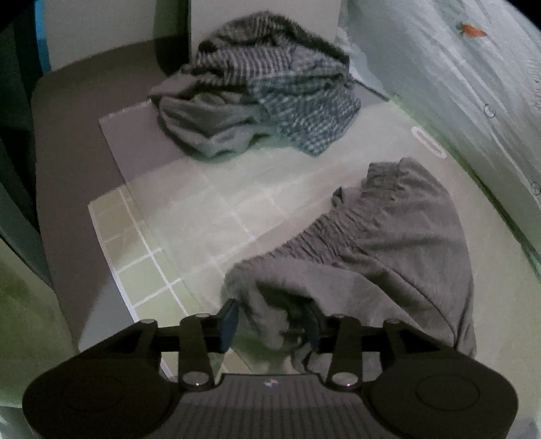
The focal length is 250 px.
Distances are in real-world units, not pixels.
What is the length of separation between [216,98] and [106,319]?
27.7 centimetres

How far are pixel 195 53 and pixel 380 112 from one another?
386mm

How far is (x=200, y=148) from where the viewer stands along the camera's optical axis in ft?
0.90

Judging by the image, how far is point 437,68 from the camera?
1.113 feet

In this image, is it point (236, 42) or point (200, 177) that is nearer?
point (200, 177)

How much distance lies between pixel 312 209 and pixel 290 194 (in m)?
0.03

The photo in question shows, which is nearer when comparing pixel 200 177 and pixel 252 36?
pixel 200 177

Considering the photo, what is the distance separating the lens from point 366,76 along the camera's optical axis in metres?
0.51

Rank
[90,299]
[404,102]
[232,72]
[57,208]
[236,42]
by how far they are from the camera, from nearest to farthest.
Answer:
[90,299]
[57,208]
[232,72]
[236,42]
[404,102]

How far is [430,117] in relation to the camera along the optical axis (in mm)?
438

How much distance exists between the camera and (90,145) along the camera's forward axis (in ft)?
0.87

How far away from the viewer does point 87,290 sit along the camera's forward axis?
185mm

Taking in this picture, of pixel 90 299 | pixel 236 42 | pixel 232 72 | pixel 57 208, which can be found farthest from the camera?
pixel 236 42

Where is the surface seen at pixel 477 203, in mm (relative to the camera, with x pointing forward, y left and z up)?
(381, -423, 83)

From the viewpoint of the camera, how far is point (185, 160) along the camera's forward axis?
278 millimetres

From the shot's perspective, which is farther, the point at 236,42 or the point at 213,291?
the point at 236,42

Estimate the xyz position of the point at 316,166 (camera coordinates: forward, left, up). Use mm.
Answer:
(314, -61, 101)

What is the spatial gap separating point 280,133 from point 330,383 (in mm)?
322

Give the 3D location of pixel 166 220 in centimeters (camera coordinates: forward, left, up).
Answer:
(23.4, 10.2, 2.4)

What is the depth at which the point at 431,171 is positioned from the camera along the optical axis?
1.262 ft

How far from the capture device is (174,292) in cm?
20.2

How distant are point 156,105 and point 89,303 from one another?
11.92 inches

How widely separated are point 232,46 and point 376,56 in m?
0.36
